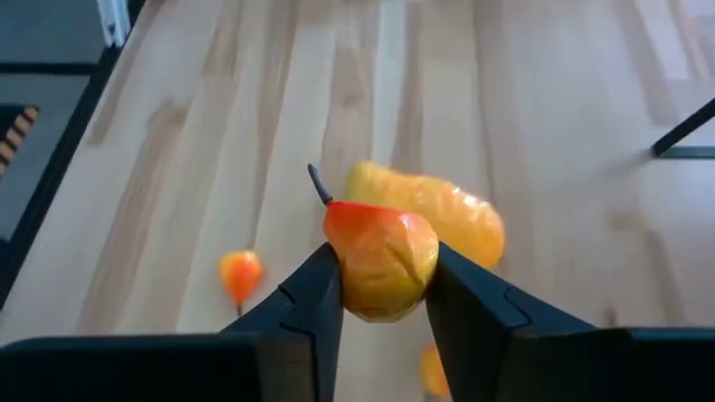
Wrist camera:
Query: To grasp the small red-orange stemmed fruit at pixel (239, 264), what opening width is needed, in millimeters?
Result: approx. 28 millimeters
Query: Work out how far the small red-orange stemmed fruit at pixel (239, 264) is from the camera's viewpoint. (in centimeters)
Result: approx. 25.3 centimeters
